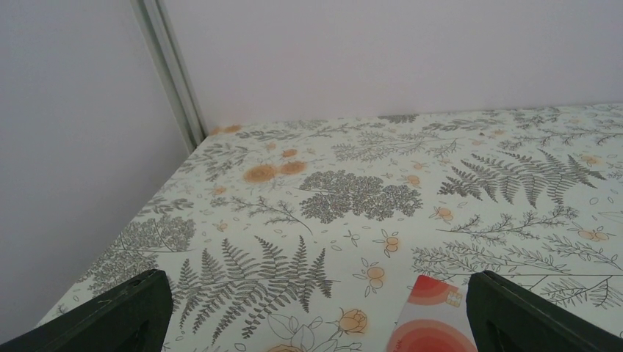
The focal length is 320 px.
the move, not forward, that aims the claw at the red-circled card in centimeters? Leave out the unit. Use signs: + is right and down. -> (+7.3, +10.4)
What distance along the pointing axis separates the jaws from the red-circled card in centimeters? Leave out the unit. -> 7.0
